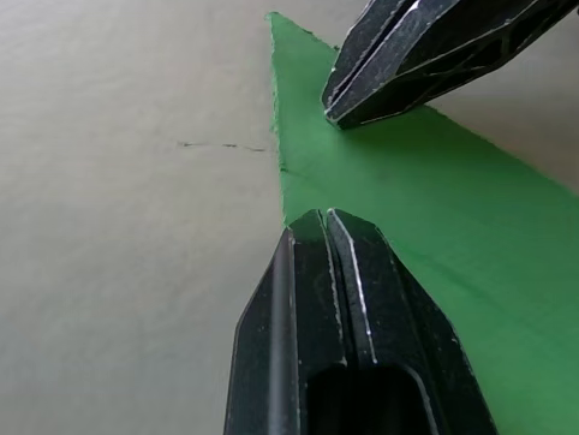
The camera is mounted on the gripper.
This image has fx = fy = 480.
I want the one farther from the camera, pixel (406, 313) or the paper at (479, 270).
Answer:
paper at (479, 270)
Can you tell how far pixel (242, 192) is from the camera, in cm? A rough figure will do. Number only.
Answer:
10
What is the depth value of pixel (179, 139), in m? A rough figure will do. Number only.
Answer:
0.11
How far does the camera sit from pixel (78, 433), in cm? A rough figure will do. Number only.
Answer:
8
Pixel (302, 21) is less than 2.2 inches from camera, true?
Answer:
No
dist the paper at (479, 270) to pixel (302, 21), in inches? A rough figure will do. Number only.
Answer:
3
